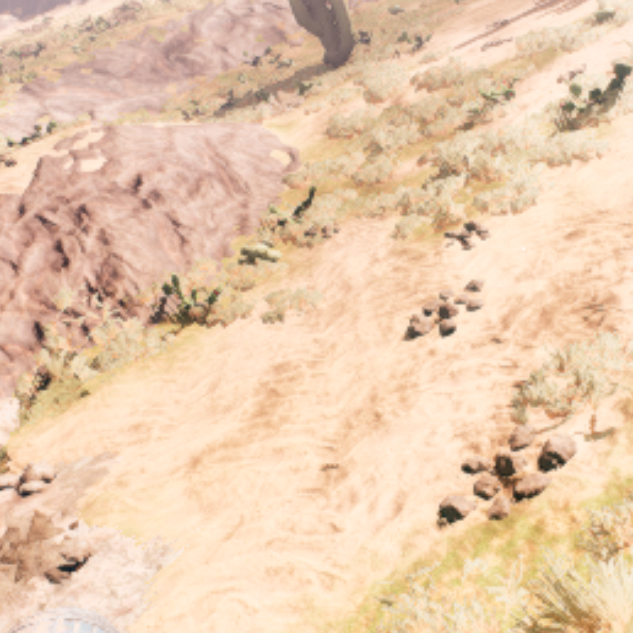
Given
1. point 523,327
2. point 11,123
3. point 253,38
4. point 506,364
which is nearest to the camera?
point 506,364

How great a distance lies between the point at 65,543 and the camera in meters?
5.20

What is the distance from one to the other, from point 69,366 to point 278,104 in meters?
9.67

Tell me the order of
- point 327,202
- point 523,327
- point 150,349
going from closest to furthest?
1. point 523,327
2. point 150,349
3. point 327,202

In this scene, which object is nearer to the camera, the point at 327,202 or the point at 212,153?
the point at 327,202

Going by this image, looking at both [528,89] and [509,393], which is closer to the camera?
[509,393]

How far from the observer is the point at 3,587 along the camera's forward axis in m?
4.73

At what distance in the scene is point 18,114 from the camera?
22078 millimetres

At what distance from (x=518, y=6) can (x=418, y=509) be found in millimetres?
16844

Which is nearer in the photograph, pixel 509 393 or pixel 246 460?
pixel 509 393

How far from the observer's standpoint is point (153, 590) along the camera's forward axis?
4698 mm

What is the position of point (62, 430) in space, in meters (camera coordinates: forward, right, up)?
(7.48, -2.32, -1.07)

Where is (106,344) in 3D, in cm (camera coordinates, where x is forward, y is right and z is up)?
(886, -228, -32)

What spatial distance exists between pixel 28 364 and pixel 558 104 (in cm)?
703

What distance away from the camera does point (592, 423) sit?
14.2 ft

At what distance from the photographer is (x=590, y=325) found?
210 inches

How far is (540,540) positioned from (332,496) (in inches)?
59.4

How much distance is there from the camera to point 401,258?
7983mm

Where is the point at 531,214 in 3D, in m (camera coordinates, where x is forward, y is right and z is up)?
(7.45, 2.09, 0.98)

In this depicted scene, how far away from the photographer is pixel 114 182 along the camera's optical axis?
10.9 meters

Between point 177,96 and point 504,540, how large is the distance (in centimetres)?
2220

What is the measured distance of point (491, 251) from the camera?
7.13 m

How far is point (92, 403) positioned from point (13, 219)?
11.0 feet
